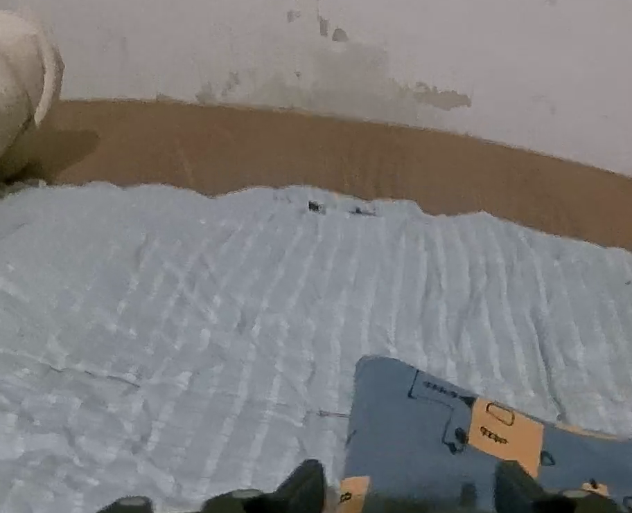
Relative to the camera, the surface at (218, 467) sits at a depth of 0.235 metres.
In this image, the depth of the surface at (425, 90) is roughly 1.214 metres.
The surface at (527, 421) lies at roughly 0.238 metres from the camera.
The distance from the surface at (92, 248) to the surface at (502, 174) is 0.786 metres.
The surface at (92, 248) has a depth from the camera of 0.426 metres.
